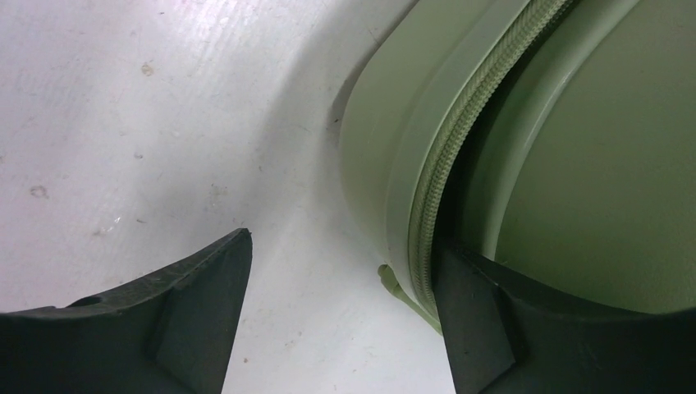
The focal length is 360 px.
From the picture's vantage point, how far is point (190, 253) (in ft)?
0.707

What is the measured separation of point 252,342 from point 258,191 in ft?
0.417

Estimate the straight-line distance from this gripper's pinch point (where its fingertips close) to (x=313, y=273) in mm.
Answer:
126

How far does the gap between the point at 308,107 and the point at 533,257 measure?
5.68 inches

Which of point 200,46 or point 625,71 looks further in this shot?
point 200,46

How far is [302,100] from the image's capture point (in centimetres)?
20.6

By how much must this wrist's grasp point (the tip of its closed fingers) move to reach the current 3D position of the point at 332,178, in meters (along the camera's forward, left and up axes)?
(0.089, 0.005, 0.030)

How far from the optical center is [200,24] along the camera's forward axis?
0.548 ft

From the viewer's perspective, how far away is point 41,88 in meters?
0.151

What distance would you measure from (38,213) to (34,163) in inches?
1.01

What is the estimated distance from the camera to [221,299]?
0.113 metres

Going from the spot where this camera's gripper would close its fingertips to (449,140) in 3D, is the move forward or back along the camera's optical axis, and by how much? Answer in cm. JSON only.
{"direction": "back", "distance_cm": 4.3}

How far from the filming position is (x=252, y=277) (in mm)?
244

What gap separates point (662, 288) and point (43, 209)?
0.247 meters

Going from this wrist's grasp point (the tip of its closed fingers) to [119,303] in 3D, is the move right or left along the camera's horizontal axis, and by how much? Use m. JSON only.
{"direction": "left", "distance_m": 0.044}

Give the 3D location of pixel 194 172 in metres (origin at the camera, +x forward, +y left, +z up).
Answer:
(0.196, 0.084, 0.013)

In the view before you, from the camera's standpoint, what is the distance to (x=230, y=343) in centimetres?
12.4

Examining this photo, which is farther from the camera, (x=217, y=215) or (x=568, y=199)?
(x=217, y=215)

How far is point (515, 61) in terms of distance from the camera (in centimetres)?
10.1

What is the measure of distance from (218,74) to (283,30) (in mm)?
41

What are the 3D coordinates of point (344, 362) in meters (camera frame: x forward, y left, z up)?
(0.332, 0.001, -0.155)

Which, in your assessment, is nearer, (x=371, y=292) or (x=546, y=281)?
(x=546, y=281)

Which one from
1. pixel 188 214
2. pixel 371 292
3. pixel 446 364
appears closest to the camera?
pixel 188 214

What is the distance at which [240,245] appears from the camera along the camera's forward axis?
13.5 centimetres

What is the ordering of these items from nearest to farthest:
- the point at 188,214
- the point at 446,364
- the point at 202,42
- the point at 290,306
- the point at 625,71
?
the point at 625,71 → the point at 202,42 → the point at 188,214 → the point at 290,306 → the point at 446,364

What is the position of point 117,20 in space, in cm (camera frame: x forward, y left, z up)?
(15.3, 9.9, 7.6)

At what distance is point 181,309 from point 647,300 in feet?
0.412
